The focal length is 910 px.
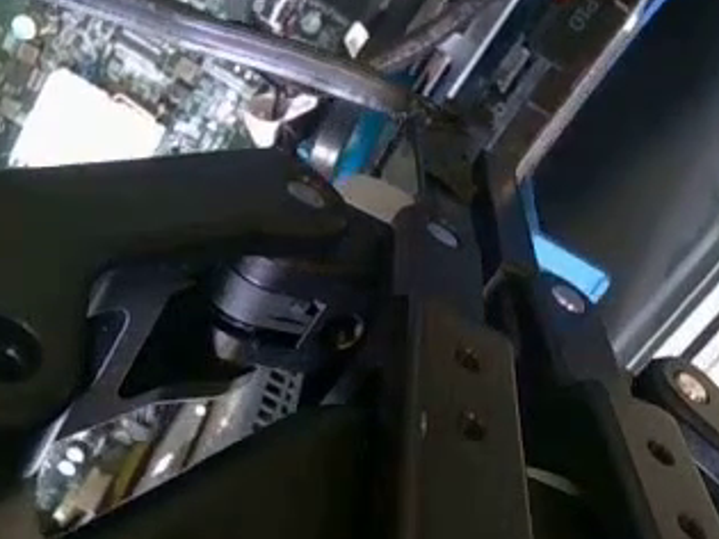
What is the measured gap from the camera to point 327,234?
106mm

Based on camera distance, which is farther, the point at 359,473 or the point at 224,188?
the point at 224,188

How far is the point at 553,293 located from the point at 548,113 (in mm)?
78

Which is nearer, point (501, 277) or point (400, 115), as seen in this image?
point (501, 277)

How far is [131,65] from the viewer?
0.329m

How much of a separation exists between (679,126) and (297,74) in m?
0.141

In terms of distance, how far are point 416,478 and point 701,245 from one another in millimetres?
155

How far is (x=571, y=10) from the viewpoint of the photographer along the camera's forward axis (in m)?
0.170

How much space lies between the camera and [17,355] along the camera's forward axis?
7.4 cm

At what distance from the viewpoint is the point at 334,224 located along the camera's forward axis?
4.27 inches

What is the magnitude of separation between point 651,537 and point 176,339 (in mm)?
55

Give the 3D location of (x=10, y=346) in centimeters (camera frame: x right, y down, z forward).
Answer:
(-2.8, 0.6, 7.5)

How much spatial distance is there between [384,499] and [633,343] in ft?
0.495

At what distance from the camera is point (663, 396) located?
4.31 inches

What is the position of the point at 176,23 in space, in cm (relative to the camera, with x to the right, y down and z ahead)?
(-2.9, -4.0, 14.7)

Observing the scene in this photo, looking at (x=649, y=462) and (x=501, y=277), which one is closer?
(x=649, y=462)

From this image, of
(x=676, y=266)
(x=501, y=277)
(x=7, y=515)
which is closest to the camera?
(x=7, y=515)

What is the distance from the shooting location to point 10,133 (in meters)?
0.346

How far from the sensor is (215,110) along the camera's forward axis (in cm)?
33.4

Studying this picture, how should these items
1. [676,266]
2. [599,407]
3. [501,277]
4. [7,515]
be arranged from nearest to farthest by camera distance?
[7,515] < [599,407] < [501,277] < [676,266]

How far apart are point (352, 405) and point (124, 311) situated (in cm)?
2.5

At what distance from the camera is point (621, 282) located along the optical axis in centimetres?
23.2

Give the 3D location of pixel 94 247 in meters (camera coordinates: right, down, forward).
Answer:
(-0.024, -0.002, 0.085)
